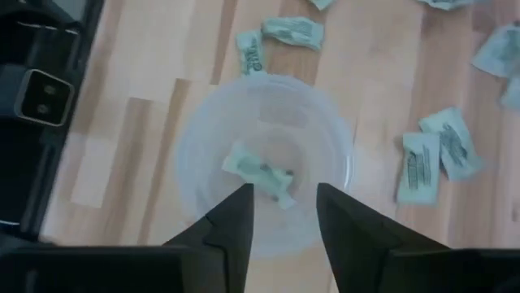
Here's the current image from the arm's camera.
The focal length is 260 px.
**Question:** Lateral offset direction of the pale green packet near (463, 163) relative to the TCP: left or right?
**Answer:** right

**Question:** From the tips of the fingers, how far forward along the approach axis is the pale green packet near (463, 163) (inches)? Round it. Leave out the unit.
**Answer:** 5

